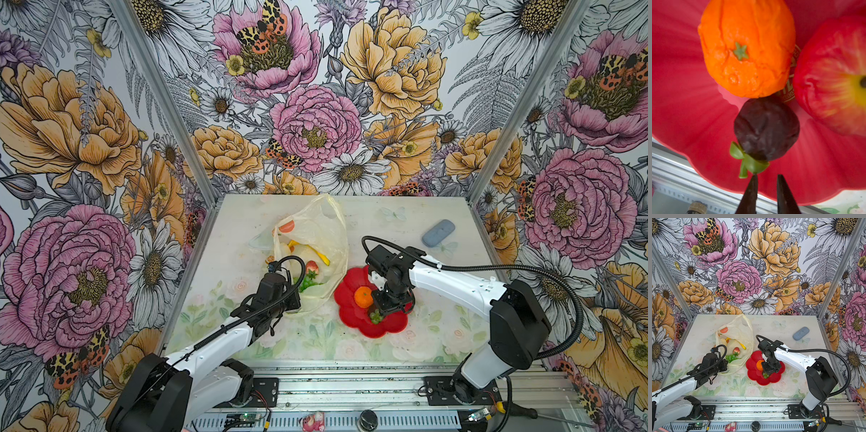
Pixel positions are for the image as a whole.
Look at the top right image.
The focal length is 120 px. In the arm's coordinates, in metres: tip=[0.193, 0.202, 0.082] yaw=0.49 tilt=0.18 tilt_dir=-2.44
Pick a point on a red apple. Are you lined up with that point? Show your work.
Red apple: at (864, 74)
Where the gripper would land: (767, 173)
Offset right in the image: about 0.047 m
Offset up in the image: about 0.077 m
Image right, in the arm's axes = (cos(yaw), sin(yaw)) = (cos(0.49), sin(0.49)) = (0.882, 0.471)
Image up, in the arm's axes = (-sin(yaw), cos(yaw)) = (-0.471, 0.882)
Move = offset right * image right + offset up * image up = 0.047 * (0.882, 0.471) + 0.077 * (-0.471, 0.882) = (0.005, 0.090) m
Target = tip + move = (0.193, 0.202) + (0.005, 0.090) = (0.198, 0.292) m
Distance to move = sqrt(0.005^2 + 0.090^2) = 0.090 m
Lined up (within 0.02 m)? 0.090 >= 0.02, so no
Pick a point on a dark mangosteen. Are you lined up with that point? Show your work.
Dark mangosteen: at (767, 127)
Where the gripper would land: (767, 173)
Offset right in the image: about -0.001 m
Offset up in the image: about 0.037 m
Image right, in the arm's axes = (cos(yaw), sin(yaw)) = (cos(0.49), sin(0.49)) = (0.882, 0.471)
Image up, in the arm's axes = (-sin(yaw), cos(yaw)) = (-0.471, 0.882)
Move = offset right * image right + offset up * image up = -0.001 * (0.882, 0.471) + 0.037 * (-0.471, 0.882) = (-0.018, 0.032) m
Target = tip + move = (0.193, 0.202) + (-0.018, 0.032) = (0.175, 0.234) m
Distance to move = sqrt((-0.018)^2 + 0.032^2) = 0.037 m
Lined up (within 0.02 m)? 0.037 >= 0.02, so no
